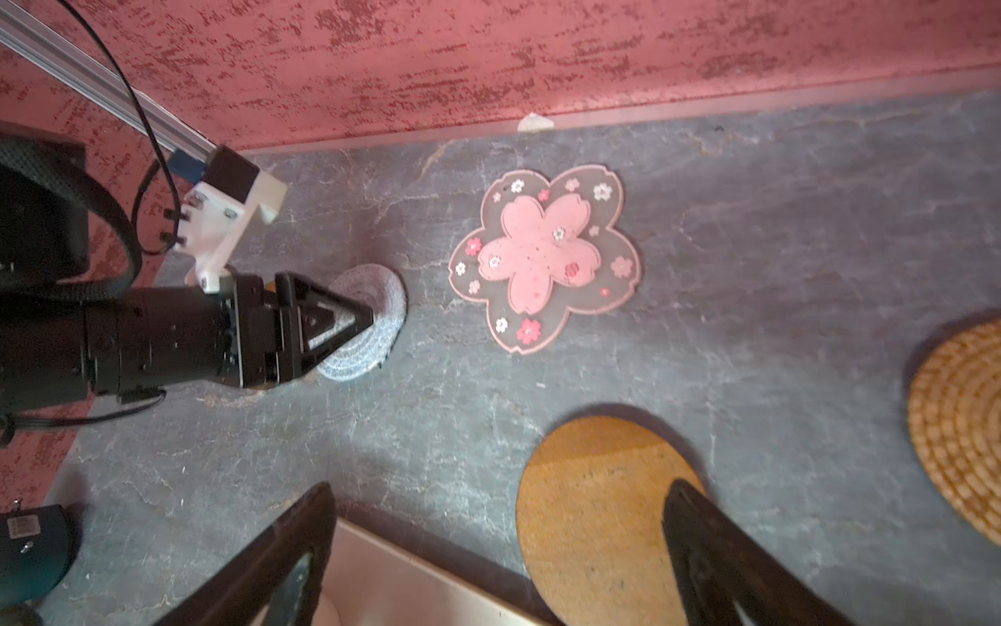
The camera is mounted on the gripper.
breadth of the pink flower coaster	14 cm
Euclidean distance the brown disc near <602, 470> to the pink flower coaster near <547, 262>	14 cm
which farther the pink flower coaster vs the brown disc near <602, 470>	the pink flower coaster
